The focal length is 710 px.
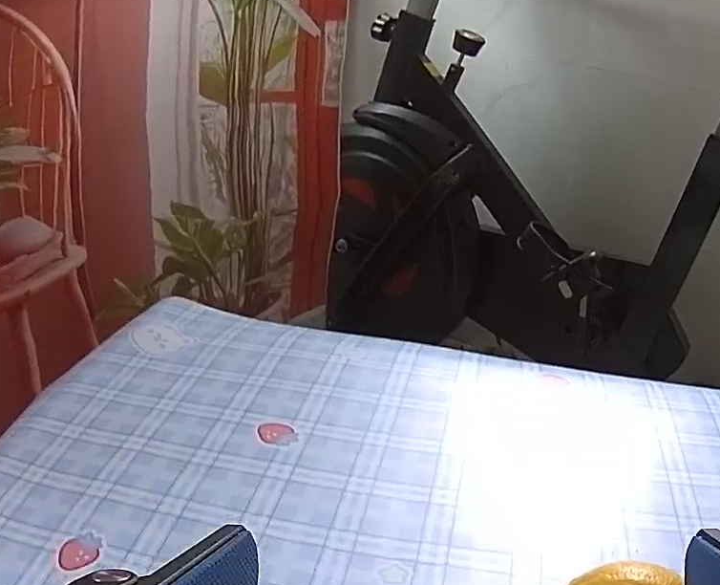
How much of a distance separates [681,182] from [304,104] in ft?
2.329

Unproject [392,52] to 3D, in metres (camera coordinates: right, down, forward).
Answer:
(0.049, -0.427, 1.223)

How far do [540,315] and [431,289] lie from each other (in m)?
0.218

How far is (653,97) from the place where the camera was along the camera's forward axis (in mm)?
1238

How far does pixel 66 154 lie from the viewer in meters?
0.835

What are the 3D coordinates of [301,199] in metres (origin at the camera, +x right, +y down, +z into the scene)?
(-0.100, -0.156, 1.191)

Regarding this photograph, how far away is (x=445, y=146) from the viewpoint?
120.7cm

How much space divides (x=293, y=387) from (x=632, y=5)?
1069 mm

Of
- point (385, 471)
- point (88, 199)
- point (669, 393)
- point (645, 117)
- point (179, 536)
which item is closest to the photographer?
point (179, 536)

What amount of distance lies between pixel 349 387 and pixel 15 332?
0.532 meters

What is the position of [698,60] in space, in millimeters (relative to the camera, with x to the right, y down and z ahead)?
(601, -442, 1162)

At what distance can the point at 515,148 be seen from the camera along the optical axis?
1432 mm

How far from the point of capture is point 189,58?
0.939m

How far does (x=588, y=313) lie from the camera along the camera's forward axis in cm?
110.2

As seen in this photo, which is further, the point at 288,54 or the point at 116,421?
the point at 288,54

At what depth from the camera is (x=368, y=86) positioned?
1.341 m

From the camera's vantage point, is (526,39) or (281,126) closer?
(281,126)

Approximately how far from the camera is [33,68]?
757mm

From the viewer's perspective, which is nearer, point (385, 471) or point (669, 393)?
point (385, 471)

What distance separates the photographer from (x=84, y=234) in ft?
2.925

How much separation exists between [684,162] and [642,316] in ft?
1.220

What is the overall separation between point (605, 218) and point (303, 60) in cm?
66.9

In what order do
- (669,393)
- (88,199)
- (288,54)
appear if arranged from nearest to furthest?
1. (669,393)
2. (88,199)
3. (288,54)
